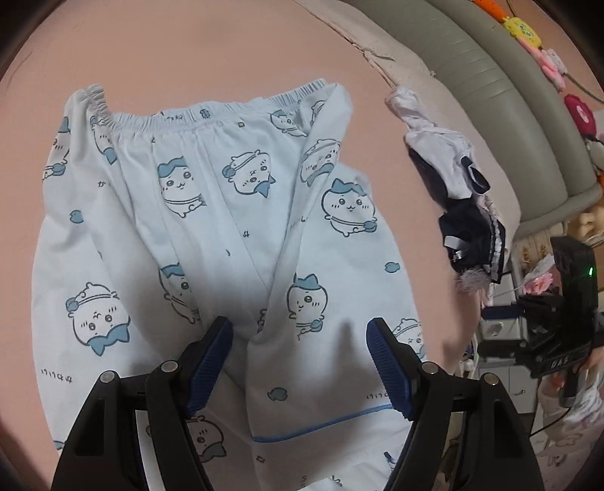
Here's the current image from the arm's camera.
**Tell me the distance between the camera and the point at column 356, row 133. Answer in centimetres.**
about 24.2 centimeters

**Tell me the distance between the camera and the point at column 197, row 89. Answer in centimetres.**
about 15.1 centimeters

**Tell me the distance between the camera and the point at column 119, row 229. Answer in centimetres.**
about 9.7 centimeters

